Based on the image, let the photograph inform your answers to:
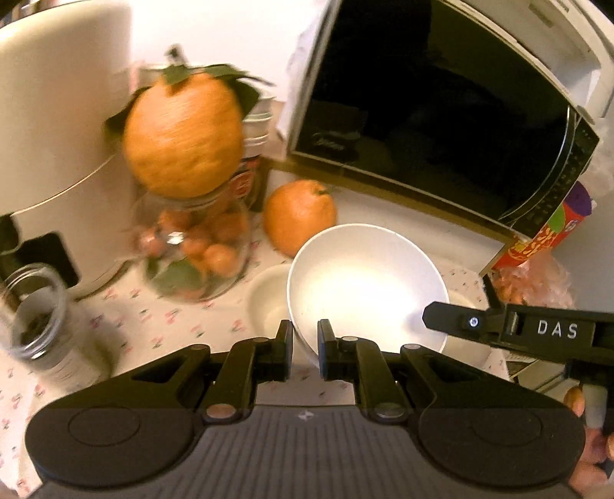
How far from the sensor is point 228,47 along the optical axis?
437 millimetres

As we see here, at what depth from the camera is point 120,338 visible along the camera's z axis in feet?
0.77

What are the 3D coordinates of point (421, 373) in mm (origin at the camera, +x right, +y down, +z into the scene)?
(34, 33, 73)

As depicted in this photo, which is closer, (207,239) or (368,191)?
(207,239)

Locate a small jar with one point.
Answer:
[34,311]

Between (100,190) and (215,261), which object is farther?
(215,261)

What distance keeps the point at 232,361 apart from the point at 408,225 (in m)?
0.42

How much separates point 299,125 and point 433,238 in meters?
0.31

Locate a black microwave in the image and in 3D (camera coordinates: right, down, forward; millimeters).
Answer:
(441, 108), at (157, -174, 265)

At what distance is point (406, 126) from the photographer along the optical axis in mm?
289

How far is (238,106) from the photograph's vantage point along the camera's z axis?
20.2 centimetres

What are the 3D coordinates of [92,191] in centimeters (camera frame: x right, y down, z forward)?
(-18.2, -5.9, 19.0)

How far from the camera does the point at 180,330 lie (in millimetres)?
263

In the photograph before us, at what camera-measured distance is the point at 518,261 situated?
0.61m

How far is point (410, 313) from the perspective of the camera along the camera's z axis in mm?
194

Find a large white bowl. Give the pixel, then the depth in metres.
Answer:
[364, 284], 0.206 metres

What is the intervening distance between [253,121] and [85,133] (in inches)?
6.97

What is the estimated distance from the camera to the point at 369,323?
195 mm

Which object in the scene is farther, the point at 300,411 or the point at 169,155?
the point at 169,155

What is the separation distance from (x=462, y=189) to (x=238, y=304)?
327mm

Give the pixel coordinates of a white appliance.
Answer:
(57, 115)

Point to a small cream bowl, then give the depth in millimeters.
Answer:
(266,303), 305 millimeters

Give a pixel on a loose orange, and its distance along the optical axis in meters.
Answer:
[299,217], 0.324 meters
